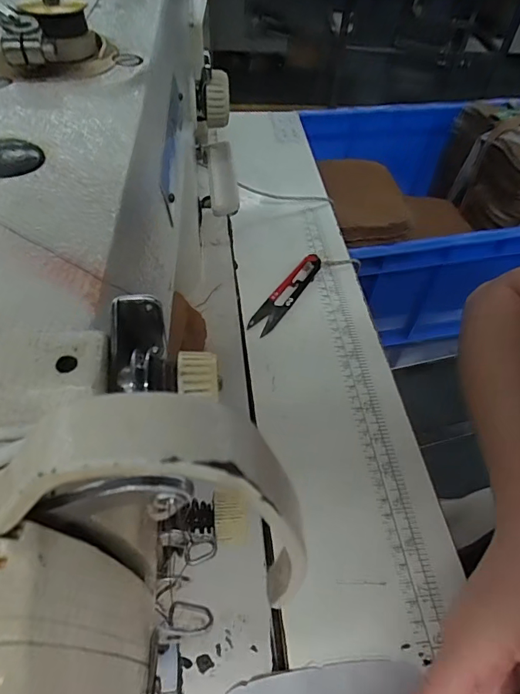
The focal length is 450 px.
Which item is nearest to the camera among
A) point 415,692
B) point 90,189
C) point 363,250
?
point 90,189

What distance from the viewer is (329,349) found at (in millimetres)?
372

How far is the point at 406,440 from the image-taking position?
0.32 m

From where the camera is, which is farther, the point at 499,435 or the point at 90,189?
the point at 499,435

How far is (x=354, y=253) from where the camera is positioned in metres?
0.52

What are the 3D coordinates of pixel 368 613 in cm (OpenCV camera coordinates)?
(6.1, 14.9, 25.4)

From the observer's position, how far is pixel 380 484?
0.30 meters

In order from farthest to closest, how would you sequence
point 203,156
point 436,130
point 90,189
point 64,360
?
point 436,130, point 203,156, point 90,189, point 64,360

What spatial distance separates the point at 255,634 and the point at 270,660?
0.045 ft

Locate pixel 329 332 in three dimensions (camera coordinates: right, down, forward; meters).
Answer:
(0.059, -0.012, 0.383)

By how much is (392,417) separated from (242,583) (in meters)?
0.15

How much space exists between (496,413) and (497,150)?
0.56 m

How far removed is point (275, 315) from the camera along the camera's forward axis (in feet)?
1.27

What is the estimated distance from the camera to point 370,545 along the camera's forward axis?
27.6cm

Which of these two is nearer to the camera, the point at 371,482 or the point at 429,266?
the point at 371,482

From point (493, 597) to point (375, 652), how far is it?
7.8cm

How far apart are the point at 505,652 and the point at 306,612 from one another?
104 millimetres

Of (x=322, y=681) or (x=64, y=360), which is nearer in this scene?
(x=64, y=360)

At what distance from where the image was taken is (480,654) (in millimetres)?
187

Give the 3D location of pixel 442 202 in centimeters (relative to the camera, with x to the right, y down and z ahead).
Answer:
(29.3, -23.2, 73.0)

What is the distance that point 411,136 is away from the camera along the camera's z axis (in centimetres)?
80.4

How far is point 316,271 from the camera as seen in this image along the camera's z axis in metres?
0.42
